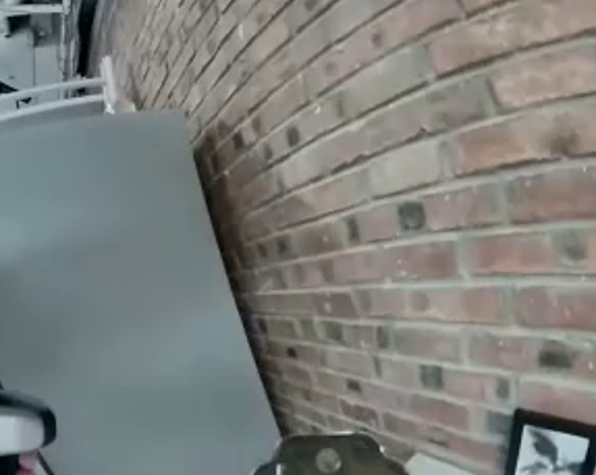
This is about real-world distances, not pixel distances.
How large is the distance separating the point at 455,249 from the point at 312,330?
0.344m

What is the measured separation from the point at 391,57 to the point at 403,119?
0.081 m

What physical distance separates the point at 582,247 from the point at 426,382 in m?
0.283

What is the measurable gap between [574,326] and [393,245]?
246mm

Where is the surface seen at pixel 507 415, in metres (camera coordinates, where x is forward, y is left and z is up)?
(0.303, -0.273, -0.215)

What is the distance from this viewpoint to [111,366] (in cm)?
50.8

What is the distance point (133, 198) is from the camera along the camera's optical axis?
0.603m

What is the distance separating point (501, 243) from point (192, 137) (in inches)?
30.15

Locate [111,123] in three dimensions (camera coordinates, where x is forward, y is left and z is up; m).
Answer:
(0.602, 0.358, 0.238)

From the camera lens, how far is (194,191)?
68.0 cm

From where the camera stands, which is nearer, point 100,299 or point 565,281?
point 565,281

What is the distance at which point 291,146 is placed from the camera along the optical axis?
0.549 m

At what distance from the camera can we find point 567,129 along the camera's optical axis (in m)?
0.244

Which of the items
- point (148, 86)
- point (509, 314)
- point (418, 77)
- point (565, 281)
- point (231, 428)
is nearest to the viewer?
point (565, 281)

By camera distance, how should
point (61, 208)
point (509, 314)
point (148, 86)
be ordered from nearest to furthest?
point (509, 314), point (61, 208), point (148, 86)

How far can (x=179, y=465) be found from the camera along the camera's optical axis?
1.702 feet

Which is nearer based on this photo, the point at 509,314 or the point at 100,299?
the point at 509,314

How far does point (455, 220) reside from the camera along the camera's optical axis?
0.348 m

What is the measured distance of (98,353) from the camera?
502mm

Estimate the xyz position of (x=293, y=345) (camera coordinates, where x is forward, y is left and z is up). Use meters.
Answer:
(0.665, 0.013, -0.234)

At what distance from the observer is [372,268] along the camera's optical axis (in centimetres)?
45.9

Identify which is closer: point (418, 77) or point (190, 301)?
point (418, 77)

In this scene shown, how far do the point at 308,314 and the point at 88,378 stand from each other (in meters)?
0.429
